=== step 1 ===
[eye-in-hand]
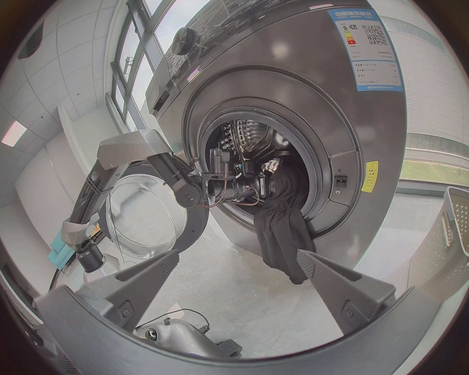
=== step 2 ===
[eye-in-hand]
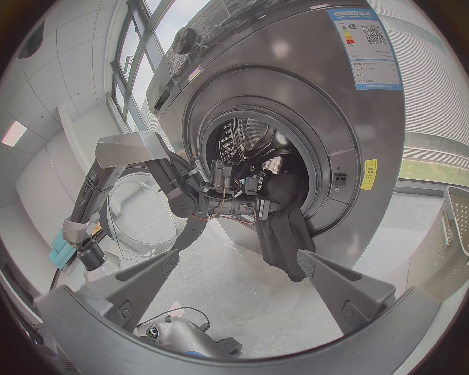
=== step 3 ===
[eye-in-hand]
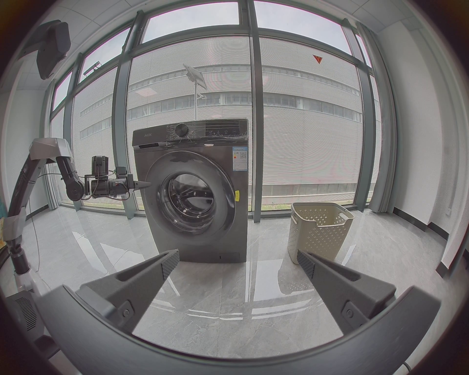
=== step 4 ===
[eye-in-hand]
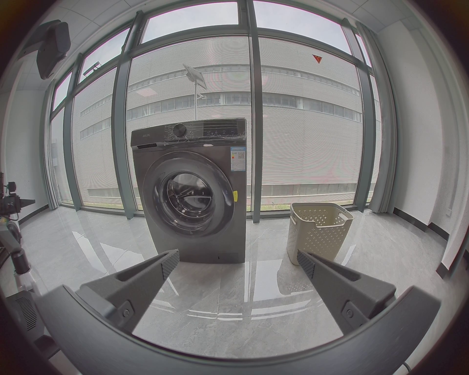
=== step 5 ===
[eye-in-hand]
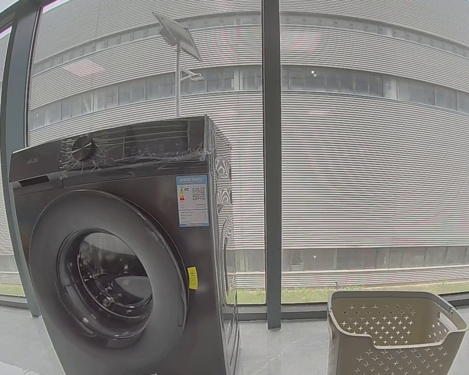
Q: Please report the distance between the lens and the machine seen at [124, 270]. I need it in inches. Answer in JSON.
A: {"estimate_in": 24.0}
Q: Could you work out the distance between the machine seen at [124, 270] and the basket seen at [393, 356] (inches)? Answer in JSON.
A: {"estimate_in": 28.3}
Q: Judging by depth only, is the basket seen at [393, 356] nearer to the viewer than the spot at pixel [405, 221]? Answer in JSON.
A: {"estimate": true}
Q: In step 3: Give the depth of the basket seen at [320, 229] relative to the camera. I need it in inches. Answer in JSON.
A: {"estimate_in": 23.3}
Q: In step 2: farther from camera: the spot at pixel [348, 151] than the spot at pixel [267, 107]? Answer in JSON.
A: {"estimate": false}
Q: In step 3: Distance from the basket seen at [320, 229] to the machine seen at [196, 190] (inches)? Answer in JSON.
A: {"estimate_in": 27.4}
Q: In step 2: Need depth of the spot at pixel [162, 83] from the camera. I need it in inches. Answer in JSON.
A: {"estimate_in": 9.4}
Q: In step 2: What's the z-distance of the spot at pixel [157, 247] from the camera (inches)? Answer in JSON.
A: {"estimate_in": 16.9}
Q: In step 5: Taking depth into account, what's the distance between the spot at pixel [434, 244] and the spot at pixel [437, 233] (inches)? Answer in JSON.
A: {"estimate_in": 2.5}
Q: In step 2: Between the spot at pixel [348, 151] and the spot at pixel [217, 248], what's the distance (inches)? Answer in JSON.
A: {"estimate_in": 30.0}
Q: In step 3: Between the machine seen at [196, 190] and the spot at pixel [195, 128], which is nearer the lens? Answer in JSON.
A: {"estimate": "spot at pixel [195, 128]"}
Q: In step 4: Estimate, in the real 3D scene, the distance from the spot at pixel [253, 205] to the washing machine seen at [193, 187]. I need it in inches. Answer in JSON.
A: {"estimate_in": 27.3}
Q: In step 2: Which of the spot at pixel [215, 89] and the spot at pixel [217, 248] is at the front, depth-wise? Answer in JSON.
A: {"estimate": "spot at pixel [215, 89]"}
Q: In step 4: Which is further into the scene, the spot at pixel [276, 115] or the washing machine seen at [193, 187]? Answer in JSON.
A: {"estimate": "spot at pixel [276, 115]"}
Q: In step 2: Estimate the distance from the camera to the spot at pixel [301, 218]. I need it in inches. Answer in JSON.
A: {"estimate_in": 10.9}
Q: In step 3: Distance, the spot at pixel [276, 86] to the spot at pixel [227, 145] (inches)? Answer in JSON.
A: {"estimate_in": 38.2}
